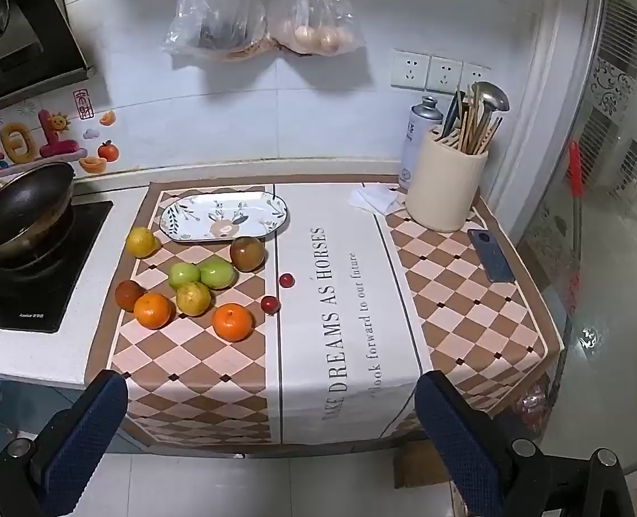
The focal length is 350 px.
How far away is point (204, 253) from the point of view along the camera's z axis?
680 mm

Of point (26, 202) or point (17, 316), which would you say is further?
point (26, 202)

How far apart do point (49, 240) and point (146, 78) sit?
0.425m

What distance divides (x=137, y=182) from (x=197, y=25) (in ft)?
1.616

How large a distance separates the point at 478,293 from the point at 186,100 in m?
0.767

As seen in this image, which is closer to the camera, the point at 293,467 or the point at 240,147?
the point at 240,147

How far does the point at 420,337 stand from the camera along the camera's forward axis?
579 millimetres

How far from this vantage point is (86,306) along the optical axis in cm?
56.1

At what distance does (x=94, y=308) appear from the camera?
0.561m

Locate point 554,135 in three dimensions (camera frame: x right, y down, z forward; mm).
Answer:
(609, -312, 693)

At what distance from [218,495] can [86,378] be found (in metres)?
0.799

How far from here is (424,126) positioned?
74.6 cm

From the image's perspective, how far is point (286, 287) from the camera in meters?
0.633

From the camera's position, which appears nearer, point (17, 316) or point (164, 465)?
point (17, 316)

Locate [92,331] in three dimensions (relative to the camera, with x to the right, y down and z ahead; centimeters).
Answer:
(-40.9, 13.2, 52.7)

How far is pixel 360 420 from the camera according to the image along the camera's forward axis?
0.620 m

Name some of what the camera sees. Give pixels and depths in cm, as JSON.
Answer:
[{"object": "empty oval floral plate", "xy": [224, 216], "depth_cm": 75.2}]

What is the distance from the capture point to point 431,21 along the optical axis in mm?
624
